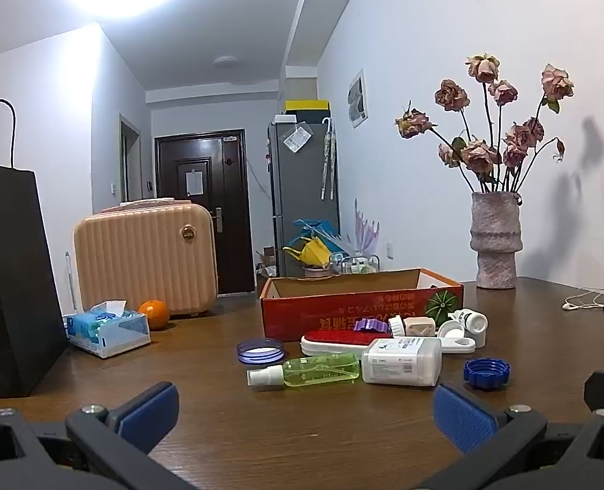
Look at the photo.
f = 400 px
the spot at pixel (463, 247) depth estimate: 1488 mm
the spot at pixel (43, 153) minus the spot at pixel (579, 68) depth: 1899 mm
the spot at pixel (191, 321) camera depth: 776 mm
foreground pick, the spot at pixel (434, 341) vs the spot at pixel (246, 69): The spot at pixel (434, 341)
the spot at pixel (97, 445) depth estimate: 68 mm
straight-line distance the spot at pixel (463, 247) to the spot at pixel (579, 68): 872 mm
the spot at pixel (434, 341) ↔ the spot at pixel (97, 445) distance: 422 mm
